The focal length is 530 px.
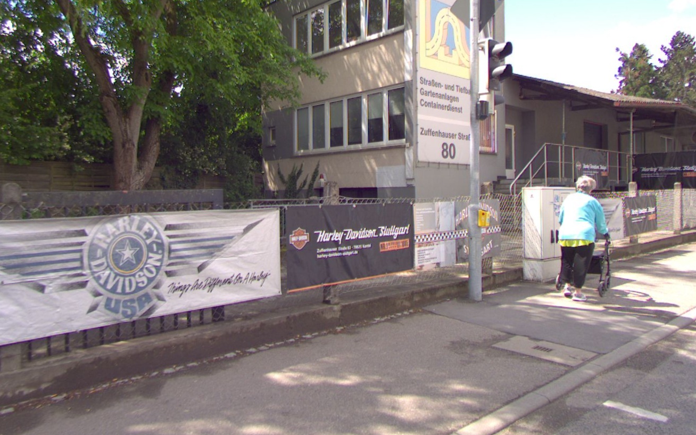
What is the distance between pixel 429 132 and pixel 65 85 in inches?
398

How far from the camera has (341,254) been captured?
5.60 metres

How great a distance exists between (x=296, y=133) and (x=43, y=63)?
8.66 metres

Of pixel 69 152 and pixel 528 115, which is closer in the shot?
pixel 69 152

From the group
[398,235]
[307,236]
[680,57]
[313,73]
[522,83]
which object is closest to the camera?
[307,236]

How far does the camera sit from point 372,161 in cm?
1626

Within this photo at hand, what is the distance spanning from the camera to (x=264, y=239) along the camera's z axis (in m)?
4.88

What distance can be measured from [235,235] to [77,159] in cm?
1020

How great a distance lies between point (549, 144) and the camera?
20846 mm

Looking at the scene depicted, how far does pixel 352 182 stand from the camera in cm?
1689

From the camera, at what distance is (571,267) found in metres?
7.36

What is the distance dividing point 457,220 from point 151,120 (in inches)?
384

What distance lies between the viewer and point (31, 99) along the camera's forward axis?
13.7 metres

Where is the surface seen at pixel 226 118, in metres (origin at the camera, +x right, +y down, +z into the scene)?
(-4.36, -3.40, 18.47)

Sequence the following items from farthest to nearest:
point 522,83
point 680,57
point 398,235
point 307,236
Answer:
point 680,57 → point 522,83 → point 398,235 → point 307,236

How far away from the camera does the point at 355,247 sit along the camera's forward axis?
5828 mm

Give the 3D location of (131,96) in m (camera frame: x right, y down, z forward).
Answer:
(-5.33, -2.86, 12.39)

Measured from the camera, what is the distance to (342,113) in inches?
677

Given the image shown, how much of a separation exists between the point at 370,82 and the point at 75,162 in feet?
28.8

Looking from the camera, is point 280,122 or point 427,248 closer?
point 427,248

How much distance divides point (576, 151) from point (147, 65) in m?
13.8

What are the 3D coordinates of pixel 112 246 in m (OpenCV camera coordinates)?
(-1.80, 0.22, 3.88)

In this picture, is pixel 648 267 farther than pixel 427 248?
Yes
